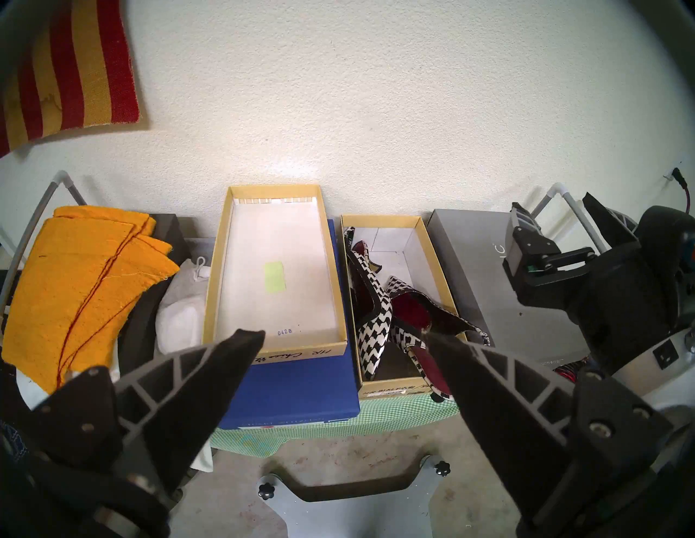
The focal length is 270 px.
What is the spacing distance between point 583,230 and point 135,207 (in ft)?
3.469

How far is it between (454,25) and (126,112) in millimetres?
431

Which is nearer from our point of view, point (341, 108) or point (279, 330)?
point (279, 330)

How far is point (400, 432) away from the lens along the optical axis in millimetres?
1108

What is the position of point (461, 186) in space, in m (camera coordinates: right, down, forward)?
(0.218, -0.153, 0.480)

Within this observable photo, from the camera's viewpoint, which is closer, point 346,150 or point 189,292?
point 189,292

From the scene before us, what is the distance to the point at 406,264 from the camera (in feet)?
1.679

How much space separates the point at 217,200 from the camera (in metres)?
0.454

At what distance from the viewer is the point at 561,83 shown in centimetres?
31.4

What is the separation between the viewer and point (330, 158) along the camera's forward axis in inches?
16.19

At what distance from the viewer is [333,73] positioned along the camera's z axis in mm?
308

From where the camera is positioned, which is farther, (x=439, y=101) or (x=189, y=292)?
(x=189, y=292)

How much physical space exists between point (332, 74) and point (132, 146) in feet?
1.042

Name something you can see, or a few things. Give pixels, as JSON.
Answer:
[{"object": "shoes", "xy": [376, 311]}]

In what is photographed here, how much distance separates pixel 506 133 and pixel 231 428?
56.0 centimetres

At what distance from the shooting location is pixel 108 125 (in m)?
0.311

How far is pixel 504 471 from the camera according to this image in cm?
6.2

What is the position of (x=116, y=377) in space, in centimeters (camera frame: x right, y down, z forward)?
(-24.1, 11.6, 23.5)
